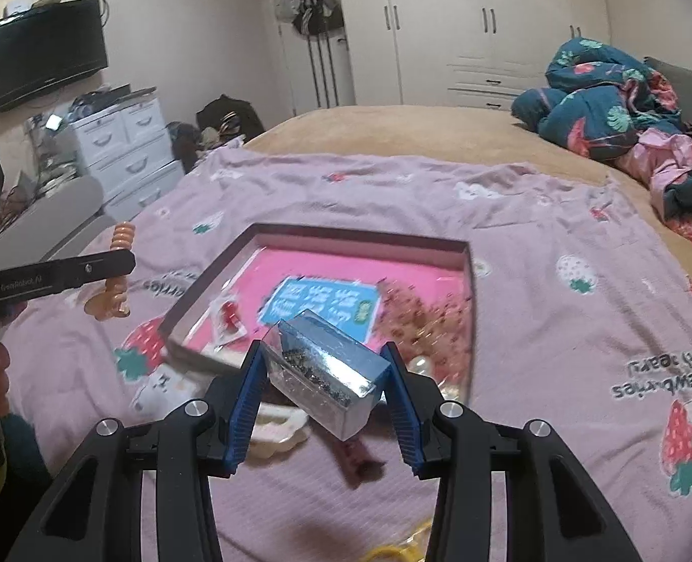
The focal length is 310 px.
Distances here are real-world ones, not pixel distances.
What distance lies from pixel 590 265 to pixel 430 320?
27.4 centimetres

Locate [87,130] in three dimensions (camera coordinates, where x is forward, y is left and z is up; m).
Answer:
(0.866, 1.105, 0.651)

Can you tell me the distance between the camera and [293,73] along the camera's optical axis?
281.4 centimetres

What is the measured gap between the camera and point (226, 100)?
78.55 inches

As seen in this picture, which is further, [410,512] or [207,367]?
[207,367]

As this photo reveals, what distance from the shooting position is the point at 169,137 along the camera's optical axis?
141.5 cm

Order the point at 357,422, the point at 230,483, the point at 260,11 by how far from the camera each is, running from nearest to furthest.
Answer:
the point at 357,422
the point at 230,483
the point at 260,11

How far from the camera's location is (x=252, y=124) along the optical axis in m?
2.052

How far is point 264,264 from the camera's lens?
1.371 ft

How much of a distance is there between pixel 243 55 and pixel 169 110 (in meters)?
1.153

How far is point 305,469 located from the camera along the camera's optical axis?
0.204 m

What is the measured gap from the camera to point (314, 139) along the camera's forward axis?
98.4cm

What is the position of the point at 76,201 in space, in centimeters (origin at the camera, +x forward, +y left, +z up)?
(85.3, 106.8, 31.4)

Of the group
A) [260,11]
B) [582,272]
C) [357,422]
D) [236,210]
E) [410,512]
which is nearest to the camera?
[357,422]

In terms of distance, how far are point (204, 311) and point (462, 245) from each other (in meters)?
0.328

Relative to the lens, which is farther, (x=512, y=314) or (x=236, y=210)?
(x=236, y=210)

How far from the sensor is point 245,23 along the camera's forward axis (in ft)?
6.956

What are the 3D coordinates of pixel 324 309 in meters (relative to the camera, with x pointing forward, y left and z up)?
(0.340, 0.024, -0.031)

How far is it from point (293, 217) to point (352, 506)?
42.5 centimetres

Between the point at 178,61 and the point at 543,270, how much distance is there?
2487mm

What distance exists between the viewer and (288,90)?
296.2 centimetres

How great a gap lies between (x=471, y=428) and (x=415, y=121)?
4.199 feet

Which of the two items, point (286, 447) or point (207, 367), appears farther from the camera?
point (207, 367)
